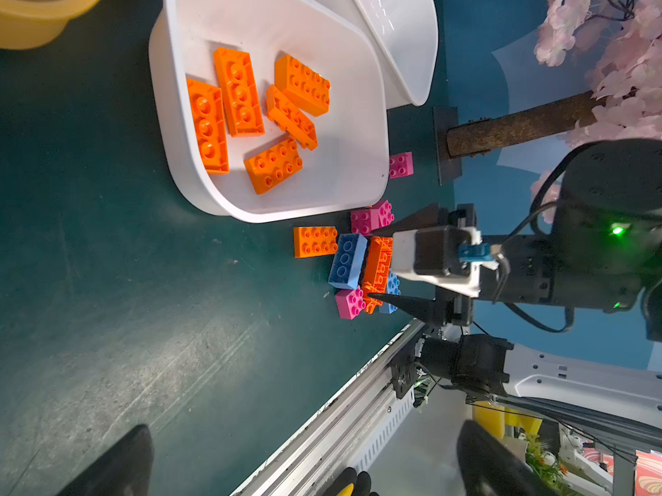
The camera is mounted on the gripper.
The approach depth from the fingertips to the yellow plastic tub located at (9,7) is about 4 inches.
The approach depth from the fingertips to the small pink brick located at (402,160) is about 16 inches.
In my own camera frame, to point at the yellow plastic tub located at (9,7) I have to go up.
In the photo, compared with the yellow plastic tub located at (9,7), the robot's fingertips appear lower.
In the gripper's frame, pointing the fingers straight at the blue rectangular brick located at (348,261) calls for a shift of 2 inches right and 3 inches down.
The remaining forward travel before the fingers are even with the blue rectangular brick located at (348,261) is 11 inches.
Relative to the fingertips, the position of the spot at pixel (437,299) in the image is higher.
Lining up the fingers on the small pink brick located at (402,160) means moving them 6 inches right and 0 inches up.
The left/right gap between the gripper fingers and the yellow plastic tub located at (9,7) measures 5 inches left.
